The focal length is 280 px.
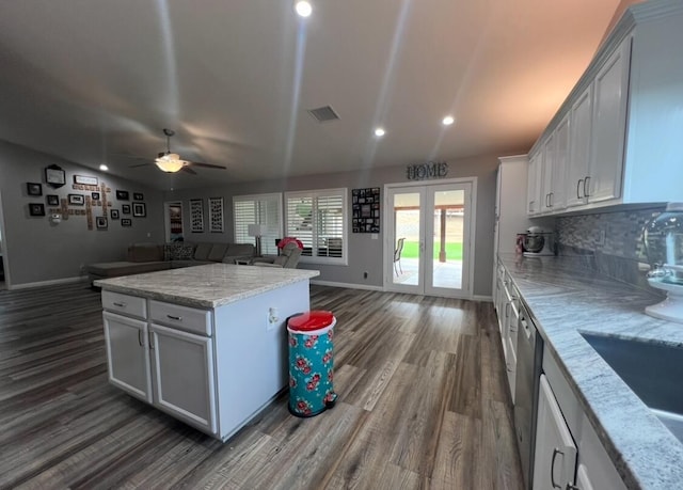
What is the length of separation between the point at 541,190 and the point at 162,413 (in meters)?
3.86

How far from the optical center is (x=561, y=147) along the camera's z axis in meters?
2.24

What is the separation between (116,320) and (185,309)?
796mm

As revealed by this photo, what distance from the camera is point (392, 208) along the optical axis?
5.28 meters

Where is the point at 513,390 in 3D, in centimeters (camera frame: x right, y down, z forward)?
(117, 98, 188)

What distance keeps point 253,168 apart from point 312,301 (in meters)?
3.13

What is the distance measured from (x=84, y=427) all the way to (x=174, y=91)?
3.45 m

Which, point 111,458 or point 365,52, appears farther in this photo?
point 365,52

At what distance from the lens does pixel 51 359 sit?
9.09ft

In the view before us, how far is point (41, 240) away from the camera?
6.05 meters

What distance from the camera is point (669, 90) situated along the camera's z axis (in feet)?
3.98

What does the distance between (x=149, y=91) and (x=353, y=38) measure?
2.67 meters

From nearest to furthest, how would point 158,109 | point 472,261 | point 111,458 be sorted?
point 111,458
point 158,109
point 472,261

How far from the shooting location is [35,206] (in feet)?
19.5

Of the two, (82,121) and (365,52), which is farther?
(82,121)

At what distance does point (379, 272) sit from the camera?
18.1 feet

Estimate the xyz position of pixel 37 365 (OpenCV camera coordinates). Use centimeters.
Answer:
(-289, 115, 265)

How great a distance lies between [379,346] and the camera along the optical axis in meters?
3.04

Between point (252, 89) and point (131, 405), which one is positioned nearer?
point (131, 405)

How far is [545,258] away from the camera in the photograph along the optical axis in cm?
306

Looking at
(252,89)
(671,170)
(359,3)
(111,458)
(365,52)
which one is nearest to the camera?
(671,170)

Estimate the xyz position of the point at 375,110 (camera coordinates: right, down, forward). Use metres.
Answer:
(0.42, -1.67, 3.46)

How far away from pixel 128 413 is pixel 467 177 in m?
5.06
